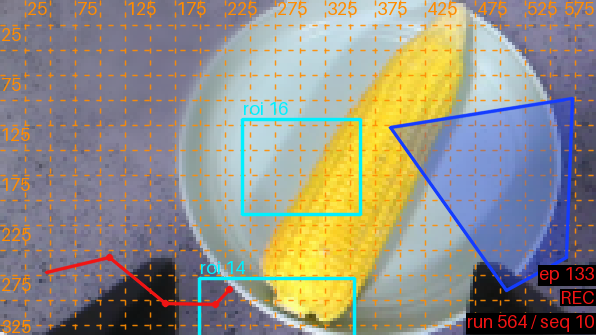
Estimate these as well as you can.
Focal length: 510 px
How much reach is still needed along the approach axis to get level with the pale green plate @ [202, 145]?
About 16.1 cm, forward only.
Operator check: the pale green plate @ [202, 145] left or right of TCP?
Left.
